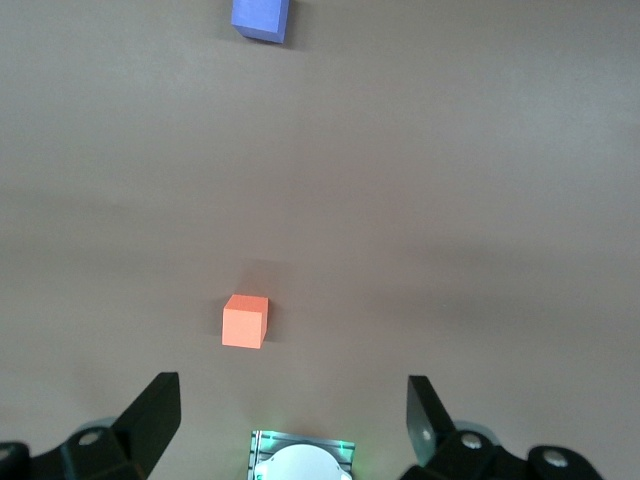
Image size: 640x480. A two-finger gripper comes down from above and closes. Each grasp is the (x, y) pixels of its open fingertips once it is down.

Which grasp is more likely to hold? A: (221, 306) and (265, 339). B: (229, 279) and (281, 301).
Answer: A

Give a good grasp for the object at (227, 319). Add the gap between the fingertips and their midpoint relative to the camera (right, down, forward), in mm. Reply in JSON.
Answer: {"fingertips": [[219, 317], [273, 321]], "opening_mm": 87, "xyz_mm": [-123, 126, 625]}

